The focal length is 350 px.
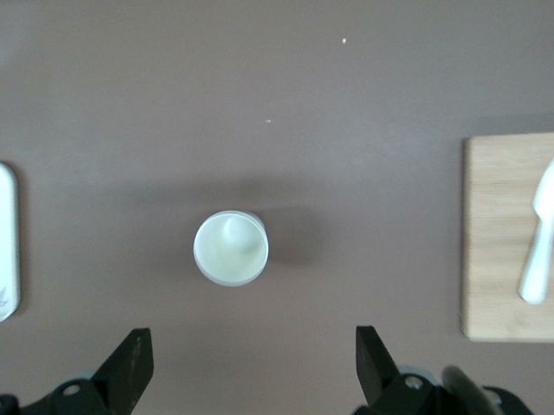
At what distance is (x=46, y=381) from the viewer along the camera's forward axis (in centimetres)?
48.3

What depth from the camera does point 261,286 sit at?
0.440 metres

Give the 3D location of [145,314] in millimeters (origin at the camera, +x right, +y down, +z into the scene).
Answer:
(-176, 143, 459)

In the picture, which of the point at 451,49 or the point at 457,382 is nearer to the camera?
the point at 457,382

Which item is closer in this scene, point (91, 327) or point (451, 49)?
point (451, 49)

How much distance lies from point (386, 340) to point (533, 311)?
0.170 meters

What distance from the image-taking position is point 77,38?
43.2cm

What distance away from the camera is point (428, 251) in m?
0.414

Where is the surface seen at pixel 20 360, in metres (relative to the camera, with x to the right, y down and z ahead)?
(-0.363, 0.216, 0.484)

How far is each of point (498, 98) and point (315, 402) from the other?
0.431m

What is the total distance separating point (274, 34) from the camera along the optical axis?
40.8 cm

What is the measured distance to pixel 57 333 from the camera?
475mm

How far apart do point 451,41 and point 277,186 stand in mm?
258

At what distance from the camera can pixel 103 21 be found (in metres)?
0.427

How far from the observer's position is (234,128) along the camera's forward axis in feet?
1.391

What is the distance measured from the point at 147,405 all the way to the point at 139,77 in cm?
43.8

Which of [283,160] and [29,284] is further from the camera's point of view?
[29,284]

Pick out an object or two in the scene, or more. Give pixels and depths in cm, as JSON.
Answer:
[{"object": "wooden cutting board", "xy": [501, 259], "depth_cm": 39.5}, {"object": "white knife", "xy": [541, 242], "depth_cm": 38.8}]
